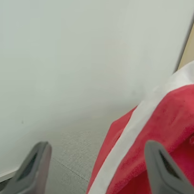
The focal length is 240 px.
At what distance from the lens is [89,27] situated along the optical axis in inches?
32.75

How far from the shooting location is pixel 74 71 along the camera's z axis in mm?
847

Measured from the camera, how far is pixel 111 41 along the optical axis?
3.128ft

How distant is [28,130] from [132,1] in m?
0.645

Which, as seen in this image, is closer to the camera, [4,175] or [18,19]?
[18,19]

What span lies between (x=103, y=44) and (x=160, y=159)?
860 mm

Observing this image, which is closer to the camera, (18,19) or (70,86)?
(18,19)

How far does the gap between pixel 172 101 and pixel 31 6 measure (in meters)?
0.584

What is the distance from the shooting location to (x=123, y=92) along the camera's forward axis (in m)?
1.175

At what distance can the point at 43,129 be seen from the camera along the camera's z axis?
830mm

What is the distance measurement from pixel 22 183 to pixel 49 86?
0.712m

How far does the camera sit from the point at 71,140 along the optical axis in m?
0.548

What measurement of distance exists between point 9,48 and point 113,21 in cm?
44.9

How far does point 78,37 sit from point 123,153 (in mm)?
694

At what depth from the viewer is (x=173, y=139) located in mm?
137

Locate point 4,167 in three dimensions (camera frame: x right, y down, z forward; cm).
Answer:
(-30.4, 23.3, 75.0)

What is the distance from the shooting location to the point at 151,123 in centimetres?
15.5

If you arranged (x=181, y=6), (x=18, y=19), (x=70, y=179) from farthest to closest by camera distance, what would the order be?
(x=181, y=6) > (x=18, y=19) > (x=70, y=179)

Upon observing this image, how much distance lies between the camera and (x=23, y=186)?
83 mm

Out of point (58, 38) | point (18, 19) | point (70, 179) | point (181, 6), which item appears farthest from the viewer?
point (181, 6)

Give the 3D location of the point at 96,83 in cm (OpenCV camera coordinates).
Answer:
(-0.4, -5.4, 97.4)

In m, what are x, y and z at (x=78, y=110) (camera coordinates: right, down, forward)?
(-0.076, 0.056, 0.951)
